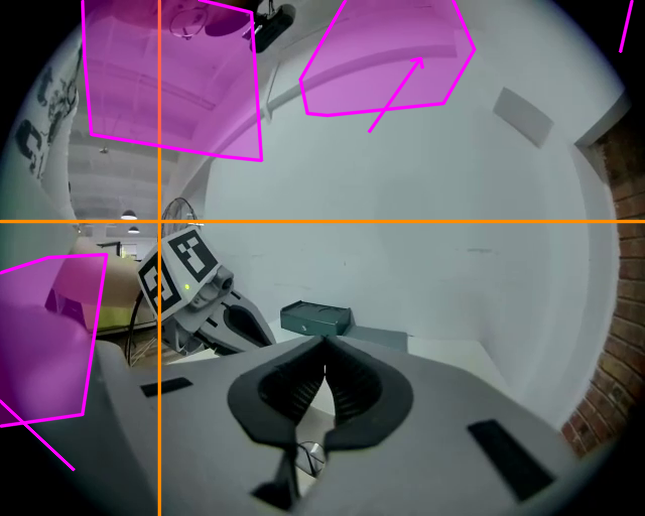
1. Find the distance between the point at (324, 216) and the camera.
roughly 26.1 in
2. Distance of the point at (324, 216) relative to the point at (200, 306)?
roughly 23.3 in
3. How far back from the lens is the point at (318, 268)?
roughly 26.8 in
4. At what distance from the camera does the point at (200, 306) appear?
roughly 5.5 in
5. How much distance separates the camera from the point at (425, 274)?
roughly 18.7 in
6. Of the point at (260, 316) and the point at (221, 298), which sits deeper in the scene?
the point at (260, 316)
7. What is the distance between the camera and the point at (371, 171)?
roughly 21.9 in
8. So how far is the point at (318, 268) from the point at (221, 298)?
roughly 20.3 in
